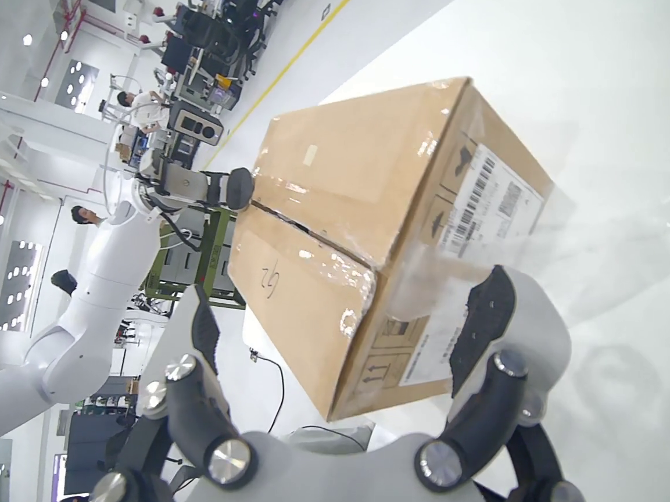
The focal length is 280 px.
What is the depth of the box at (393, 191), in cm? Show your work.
Real span: about 23.6 cm
Opposite edges: (297, 378), (451, 79)
Span in pixels = sqrt((451 - 297)^2 + (378 - 79)^2) = 336 px
Distance = focal length * real span / span in pixels = 280 * 23.6 / 336 = 19.7 cm
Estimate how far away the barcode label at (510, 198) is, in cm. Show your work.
Real span: about 2.4 cm
Opposite edges: (504, 213), (517, 185)
Span in pixels = sqrt((517 - 504)^2 + (213 - 185)^2) = 31 px
Distance = focal length * real span / span in pixels = 280 * 2.4 / 31 = 21.7 cm
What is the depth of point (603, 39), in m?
0.217
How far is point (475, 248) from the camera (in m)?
0.207
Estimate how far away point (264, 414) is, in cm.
179.4
